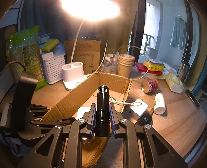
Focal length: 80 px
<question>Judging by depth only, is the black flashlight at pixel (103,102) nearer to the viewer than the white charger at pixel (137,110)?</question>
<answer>yep</answer>
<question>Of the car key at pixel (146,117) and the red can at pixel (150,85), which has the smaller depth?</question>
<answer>the car key</answer>
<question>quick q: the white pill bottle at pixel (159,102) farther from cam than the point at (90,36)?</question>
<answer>nope</answer>
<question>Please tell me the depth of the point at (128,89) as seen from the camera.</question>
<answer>21 centimetres</answer>
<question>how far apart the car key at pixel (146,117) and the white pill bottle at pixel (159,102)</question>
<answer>8 centimetres</answer>
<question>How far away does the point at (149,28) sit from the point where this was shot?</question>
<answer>161 centimetres</answer>
